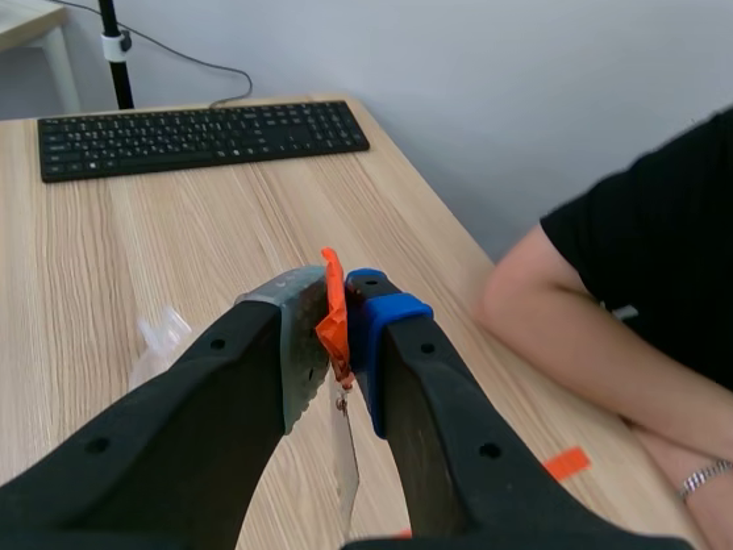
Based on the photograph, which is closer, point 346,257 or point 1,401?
point 1,401

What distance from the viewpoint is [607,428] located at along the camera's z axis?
1.599ft

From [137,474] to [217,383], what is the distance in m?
0.02

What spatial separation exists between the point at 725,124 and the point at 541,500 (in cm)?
50.4

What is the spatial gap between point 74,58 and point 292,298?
1.09 m

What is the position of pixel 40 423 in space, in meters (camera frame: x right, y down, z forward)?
(-0.261, 0.119, 0.419)

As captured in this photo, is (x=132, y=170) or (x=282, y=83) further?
(x=282, y=83)

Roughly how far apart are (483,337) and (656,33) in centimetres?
46.9

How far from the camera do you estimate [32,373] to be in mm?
447

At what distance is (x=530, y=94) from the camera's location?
75.5 centimetres

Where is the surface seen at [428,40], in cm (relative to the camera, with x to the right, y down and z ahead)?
(9.2, -34.7, 75.5)

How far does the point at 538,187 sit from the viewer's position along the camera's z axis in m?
0.85

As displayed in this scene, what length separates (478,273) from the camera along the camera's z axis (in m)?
0.61

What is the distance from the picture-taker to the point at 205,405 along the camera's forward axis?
0.255 feet

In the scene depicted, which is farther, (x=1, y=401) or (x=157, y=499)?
(x=1, y=401)

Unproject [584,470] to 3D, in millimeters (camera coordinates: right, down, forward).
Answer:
(197, 177, 454)

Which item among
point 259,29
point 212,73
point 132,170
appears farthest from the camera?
point 212,73

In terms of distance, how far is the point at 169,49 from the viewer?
0.91 meters

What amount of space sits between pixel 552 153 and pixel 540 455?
1.696 feet

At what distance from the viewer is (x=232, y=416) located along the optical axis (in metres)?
0.09

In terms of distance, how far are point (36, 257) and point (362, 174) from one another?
39.5 cm

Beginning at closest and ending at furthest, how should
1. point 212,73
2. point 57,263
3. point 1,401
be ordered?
1. point 1,401
2. point 57,263
3. point 212,73

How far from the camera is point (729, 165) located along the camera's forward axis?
41.9cm
